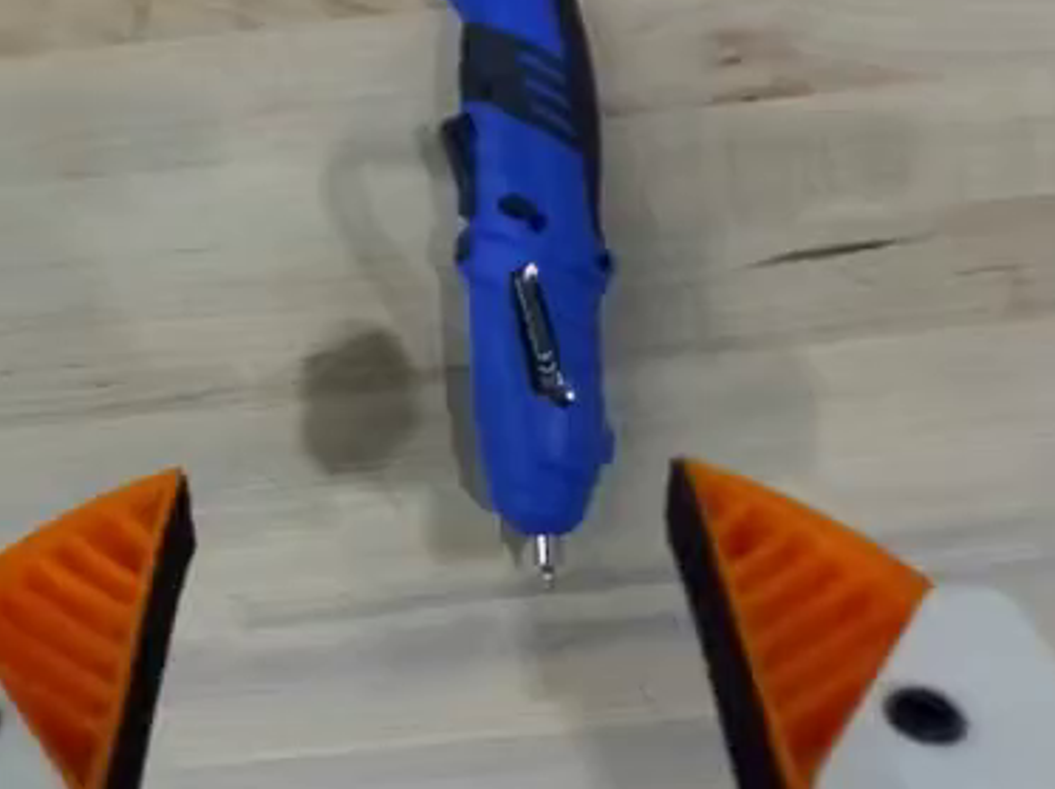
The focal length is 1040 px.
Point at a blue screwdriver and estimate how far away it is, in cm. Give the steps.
Position in the image: (524, 139)
Endpoints: (460, 270), (610, 258)
Apparent size = √((610 − 460)² + (270 − 258)²) = 150 px
Real size ≈ 5.2 cm
Depth = focal length × real size / apparent size = 1040 × 5.2 / 150 = 36.1 cm
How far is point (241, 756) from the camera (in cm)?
42.2
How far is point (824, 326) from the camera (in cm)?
39.4
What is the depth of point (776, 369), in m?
0.396
